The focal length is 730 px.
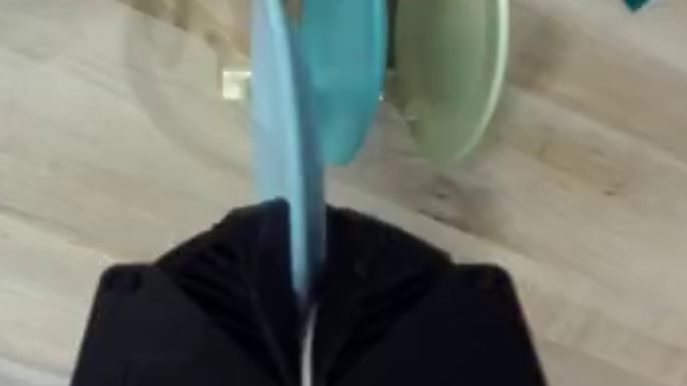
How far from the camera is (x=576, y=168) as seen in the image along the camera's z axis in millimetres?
439

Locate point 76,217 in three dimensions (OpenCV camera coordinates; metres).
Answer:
(-0.151, 0.014, 0.405)

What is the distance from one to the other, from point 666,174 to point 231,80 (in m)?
0.266

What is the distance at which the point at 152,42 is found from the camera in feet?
1.240

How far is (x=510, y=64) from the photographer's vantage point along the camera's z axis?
0.411 meters

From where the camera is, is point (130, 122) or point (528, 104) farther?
point (528, 104)

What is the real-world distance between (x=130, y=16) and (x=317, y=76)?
0.349ft

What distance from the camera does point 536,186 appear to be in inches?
17.29

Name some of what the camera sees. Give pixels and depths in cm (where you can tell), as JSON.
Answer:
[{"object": "teal plate", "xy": [349, 24], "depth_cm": 30.5}, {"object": "pale cream plate", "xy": [462, 24], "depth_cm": 31.9}, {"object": "light blue plate", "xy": [275, 124]}]

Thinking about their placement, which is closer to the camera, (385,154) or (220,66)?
(220,66)

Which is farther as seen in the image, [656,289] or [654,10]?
[656,289]

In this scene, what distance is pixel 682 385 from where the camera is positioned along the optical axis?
1.661 feet

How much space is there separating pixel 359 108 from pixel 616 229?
23.4cm

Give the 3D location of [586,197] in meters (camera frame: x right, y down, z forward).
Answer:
(0.145, 0.003, 0.447)

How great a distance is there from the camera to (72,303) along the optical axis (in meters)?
0.423

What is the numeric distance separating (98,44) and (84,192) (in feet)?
0.274

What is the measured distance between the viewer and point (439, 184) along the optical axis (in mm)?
430

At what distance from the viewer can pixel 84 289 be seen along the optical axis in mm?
421
